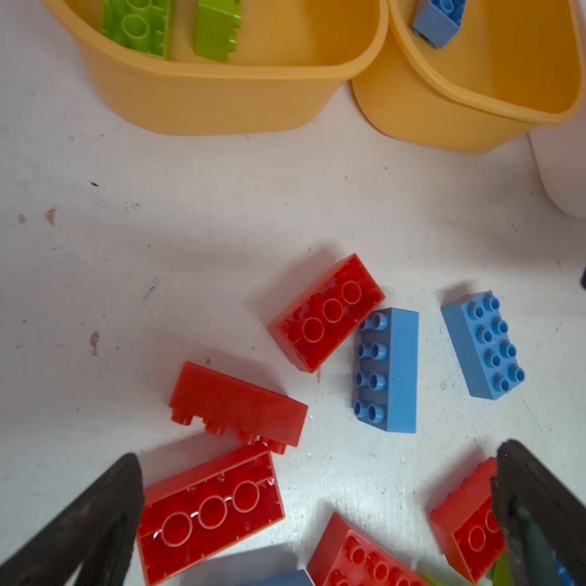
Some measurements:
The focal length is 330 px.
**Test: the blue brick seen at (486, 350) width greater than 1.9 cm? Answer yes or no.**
yes

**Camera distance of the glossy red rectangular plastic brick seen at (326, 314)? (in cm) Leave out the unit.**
19.1

